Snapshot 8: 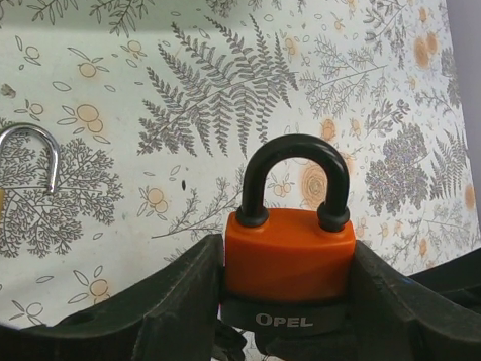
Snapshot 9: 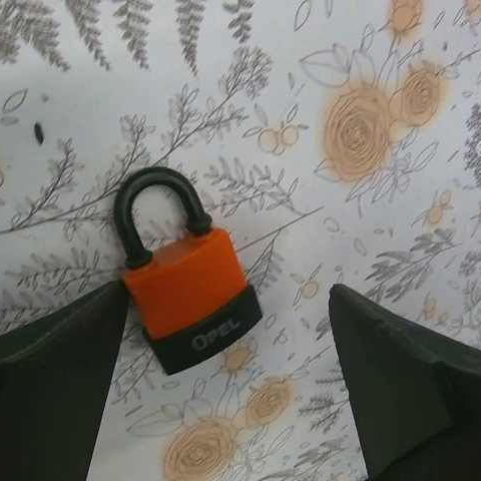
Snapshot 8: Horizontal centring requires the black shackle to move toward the left.
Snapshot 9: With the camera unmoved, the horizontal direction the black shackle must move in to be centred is right.
